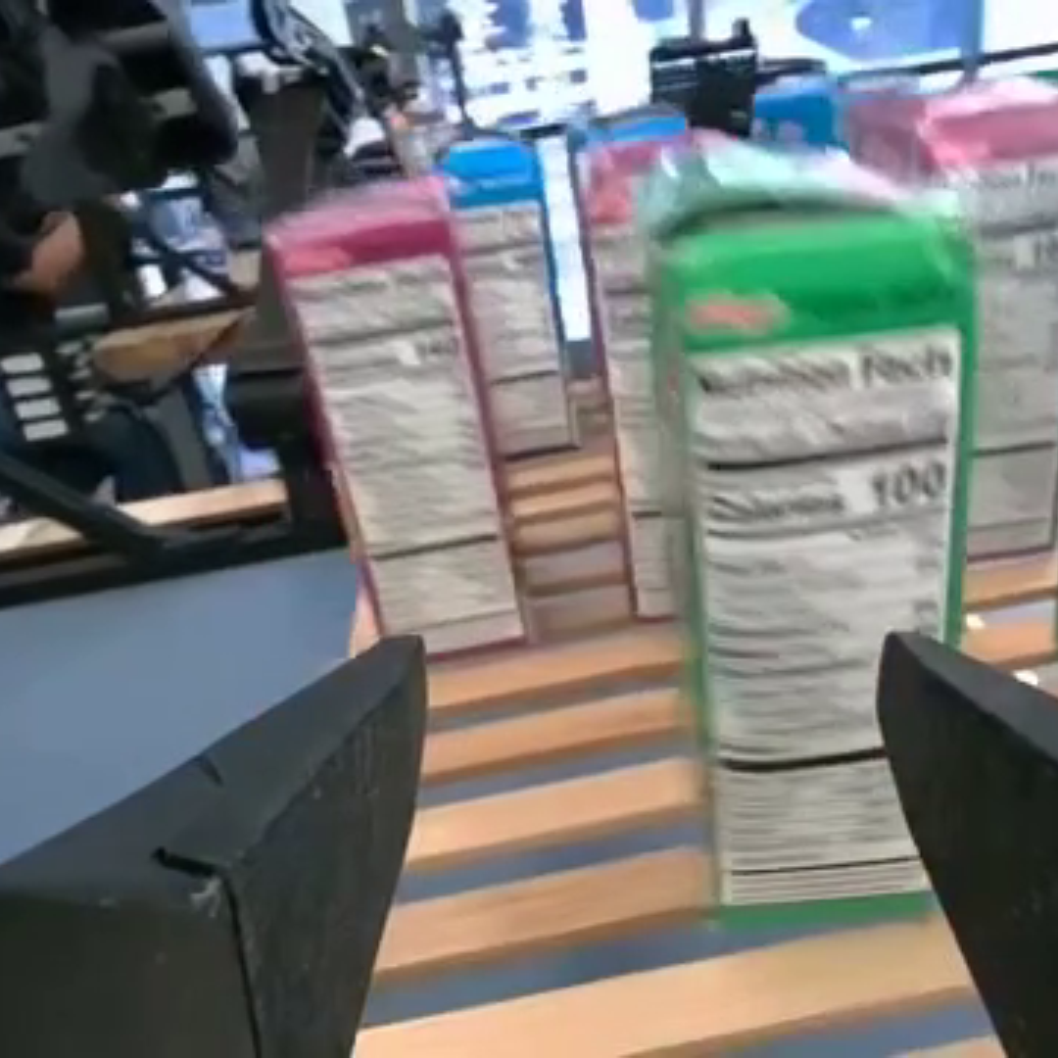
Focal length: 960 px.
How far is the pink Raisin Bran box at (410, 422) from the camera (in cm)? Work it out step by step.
Physical span: about 4.0 cm
Opposite edges: (327, 443), (484, 404)
Span in pixels = sqrt((484 - 327)^2 + (443 - 404)^2) = 162 px
Distance from the camera = focal length * physical span / span in pixels = 960 * 4.0 / 162 = 23.7 cm
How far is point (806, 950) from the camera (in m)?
0.17
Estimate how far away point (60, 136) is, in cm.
37.9
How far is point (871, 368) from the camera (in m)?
0.13
